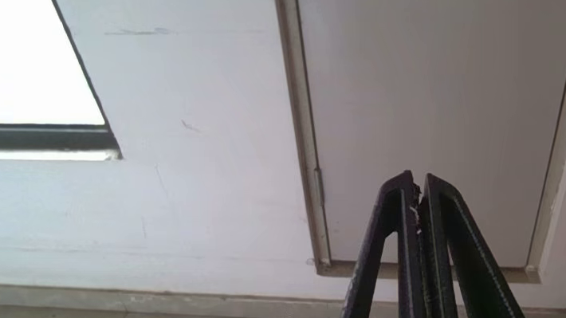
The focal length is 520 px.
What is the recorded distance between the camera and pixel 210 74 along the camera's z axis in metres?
1.07

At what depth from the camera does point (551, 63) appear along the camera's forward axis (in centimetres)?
91.2

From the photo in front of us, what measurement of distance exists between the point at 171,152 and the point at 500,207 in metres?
0.74

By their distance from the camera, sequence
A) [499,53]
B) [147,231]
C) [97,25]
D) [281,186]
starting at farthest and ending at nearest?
[147,231]
[281,186]
[97,25]
[499,53]

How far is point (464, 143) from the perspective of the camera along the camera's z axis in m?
1.05

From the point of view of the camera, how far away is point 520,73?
3.079 feet

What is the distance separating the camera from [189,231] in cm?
133.6

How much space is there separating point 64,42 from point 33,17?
6.8cm

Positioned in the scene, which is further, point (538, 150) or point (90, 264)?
point (90, 264)

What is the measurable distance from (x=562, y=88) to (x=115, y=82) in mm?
879

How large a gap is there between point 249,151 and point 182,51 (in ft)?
0.78

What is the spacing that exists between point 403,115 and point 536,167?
12.10 inches

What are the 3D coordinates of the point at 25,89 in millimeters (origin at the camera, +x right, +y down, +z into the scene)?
(-564, -149, 1299)

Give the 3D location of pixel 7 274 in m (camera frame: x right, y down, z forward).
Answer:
(-0.775, 0.338, 1.613)

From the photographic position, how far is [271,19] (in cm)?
97.8

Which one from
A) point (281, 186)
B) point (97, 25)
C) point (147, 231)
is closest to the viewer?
point (97, 25)

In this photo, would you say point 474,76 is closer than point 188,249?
Yes

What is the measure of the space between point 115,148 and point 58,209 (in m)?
0.27

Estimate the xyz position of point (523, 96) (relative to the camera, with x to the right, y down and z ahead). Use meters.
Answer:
(0.464, -0.124, 0.960)

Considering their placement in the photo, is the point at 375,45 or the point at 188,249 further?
the point at 188,249

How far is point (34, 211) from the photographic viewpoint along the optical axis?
4.685 ft

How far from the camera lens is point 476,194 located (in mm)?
1116

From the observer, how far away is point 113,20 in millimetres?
1058
